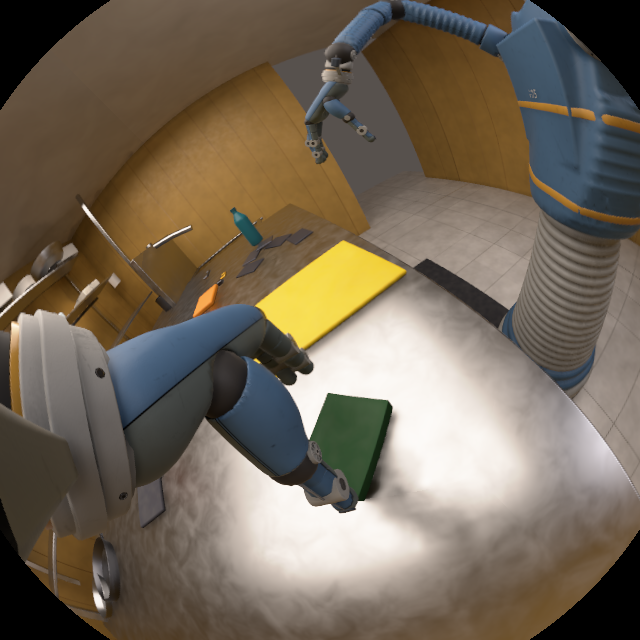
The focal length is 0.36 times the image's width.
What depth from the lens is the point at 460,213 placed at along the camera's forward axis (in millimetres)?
1985

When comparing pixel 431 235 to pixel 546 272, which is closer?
pixel 546 272

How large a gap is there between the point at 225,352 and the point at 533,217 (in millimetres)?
2639

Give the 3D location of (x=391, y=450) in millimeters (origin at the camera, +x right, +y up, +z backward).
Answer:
(94, -172, -260)

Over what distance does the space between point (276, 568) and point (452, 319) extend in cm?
48.4

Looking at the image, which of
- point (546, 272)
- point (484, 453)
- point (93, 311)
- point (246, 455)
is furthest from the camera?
point (93, 311)

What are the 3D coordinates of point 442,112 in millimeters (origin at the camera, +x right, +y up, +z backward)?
(1550, 2626, -1768)

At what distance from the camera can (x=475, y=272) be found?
1.423 m

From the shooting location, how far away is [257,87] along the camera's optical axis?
1.447 meters

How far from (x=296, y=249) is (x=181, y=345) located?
2.886 feet

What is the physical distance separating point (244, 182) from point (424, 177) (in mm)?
2993

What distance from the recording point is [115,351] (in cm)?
6.6

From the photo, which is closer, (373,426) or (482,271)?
(373,426)

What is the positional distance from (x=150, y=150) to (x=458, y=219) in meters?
3.331

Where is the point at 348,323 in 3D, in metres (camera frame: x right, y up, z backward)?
(0.058, -0.007, -0.468)

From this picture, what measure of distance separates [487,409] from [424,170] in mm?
4140

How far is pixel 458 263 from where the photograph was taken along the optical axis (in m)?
1.572

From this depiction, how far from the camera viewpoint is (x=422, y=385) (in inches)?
11.82

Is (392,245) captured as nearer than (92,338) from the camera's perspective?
No

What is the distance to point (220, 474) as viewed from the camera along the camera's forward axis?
14.01 inches

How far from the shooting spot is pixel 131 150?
51.93 inches

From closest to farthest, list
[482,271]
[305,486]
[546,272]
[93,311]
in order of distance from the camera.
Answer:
[305,486]
[546,272]
[482,271]
[93,311]

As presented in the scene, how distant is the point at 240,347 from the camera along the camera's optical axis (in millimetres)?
134
